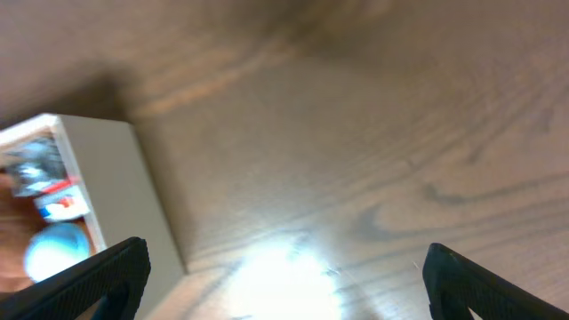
Q: Tell me the distance from the camera to point [197, 172]. No need to be exact. Tell me briefly.
A: It's roughly 0.32 meters from the lens.
Q: Of point [49, 242] and point [181, 290], which one is farther from the camera? Tell me briefly.
A: Point [181, 290] sits farther back.
Q: What is the distance between point [346, 42] and point [271, 30], measured point to point? No need to be exact. Tell me briefly.
A: Around 0.08 meters.
Q: I'd like the distance from the camera to point [180, 15]. No need to be exact. Tell me briefly.
A: I'd estimate 0.31 meters.
Q: Is distance camera to point [271, 30] smaller than 0.7 meters? Reply YES or NO.
A: YES
Q: Between point [180, 15] and point [181, 290], what's the distance? No need to be exact. Tell me briefly.
A: About 0.31 meters.
